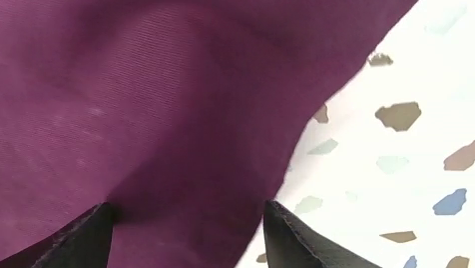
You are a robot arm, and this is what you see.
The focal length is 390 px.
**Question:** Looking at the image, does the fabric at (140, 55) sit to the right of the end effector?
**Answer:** No

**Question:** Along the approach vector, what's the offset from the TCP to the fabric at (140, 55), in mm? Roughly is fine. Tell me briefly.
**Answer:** 23 mm in the pointing direction.

